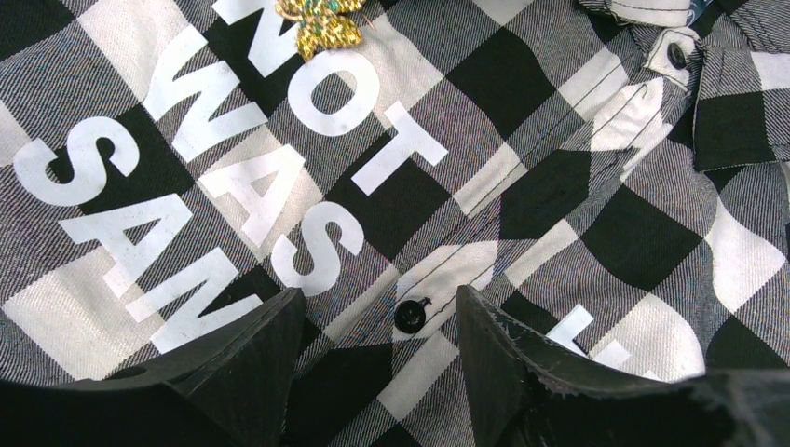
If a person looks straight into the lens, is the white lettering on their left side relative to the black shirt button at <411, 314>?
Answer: no
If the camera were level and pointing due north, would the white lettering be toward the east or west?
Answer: west
